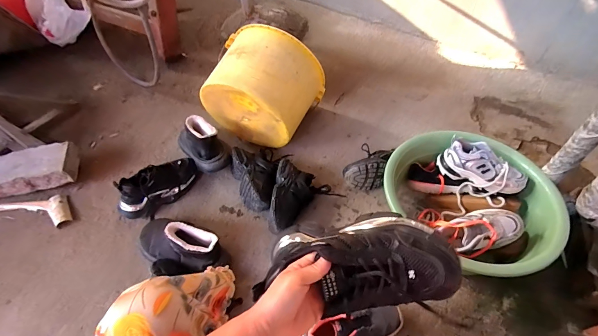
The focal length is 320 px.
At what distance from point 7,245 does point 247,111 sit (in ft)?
2.568

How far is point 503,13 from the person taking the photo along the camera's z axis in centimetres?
128.5

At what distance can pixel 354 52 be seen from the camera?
1537 millimetres

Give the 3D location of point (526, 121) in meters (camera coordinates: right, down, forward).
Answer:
(0.897, -0.184, 1.211)

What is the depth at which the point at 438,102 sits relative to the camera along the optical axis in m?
1.292

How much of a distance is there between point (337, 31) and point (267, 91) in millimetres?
835

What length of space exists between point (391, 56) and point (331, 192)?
83.5 centimetres

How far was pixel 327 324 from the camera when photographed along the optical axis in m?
0.710

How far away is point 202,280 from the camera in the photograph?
49.6 centimetres

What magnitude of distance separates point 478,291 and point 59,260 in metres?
1.153

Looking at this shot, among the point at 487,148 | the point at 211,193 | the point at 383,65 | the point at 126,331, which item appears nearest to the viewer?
the point at 126,331

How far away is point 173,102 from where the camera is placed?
4.142 feet

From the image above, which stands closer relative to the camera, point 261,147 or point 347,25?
point 261,147

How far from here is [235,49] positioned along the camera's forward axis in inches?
42.19

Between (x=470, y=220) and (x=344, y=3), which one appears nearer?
(x=470, y=220)

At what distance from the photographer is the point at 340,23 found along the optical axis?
64.05 inches

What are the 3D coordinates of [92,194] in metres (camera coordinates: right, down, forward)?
(-0.651, 0.084, 1.053)

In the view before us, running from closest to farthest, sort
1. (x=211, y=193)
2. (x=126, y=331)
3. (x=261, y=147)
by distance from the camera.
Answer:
(x=126, y=331)
(x=211, y=193)
(x=261, y=147)

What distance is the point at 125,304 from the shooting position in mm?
363

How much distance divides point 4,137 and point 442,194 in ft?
4.920

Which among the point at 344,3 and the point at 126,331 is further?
the point at 344,3

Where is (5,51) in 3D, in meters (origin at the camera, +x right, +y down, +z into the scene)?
(-1.175, -0.467, 1.370)

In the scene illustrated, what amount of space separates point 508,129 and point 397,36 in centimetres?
67.6
